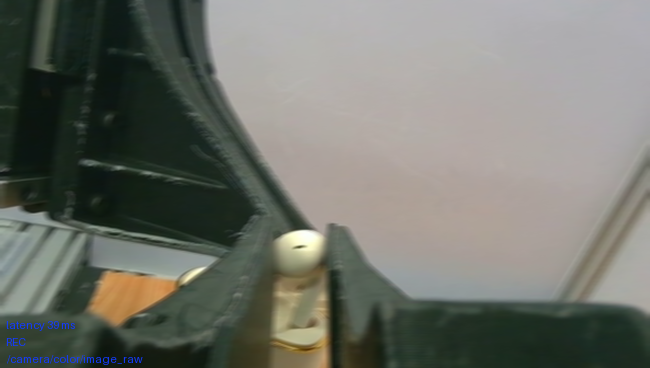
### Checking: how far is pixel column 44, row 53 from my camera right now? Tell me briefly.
In this image, the depth of pixel column 44, row 53 is roughly 145 mm.

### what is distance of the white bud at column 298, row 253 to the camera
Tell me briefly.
In camera coordinates, the white bud at column 298, row 253 has a depth of 137 mm.

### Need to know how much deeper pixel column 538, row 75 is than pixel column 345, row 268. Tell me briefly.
Relative to pixel column 345, row 268, pixel column 538, row 75 is further back by 481 mm.

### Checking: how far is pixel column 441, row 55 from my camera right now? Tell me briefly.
Measured from the camera, pixel column 441, row 55 is 556 mm away.

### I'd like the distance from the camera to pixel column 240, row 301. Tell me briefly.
From the viewpoint of this photo, pixel column 240, row 301 is 84 mm away.

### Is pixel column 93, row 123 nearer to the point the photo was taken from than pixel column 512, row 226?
Yes

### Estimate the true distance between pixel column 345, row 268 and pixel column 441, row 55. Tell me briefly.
distance from pixel column 345, row 268 to pixel column 441, row 55 is roughly 504 mm

